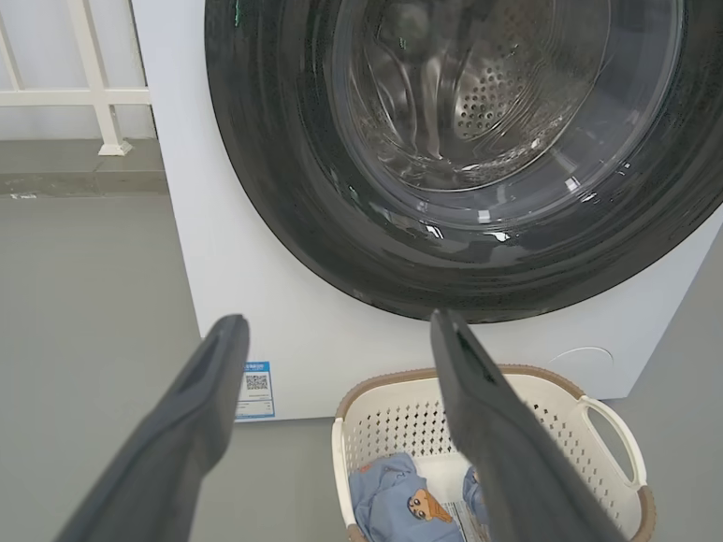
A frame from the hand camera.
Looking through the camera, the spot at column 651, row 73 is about 39.5 centimeters away.
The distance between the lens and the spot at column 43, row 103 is 105.9 centimeters.
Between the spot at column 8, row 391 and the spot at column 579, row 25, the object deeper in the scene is the spot at column 8, row 391.
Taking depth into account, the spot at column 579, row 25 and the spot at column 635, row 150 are 12.4 centimeters apart.
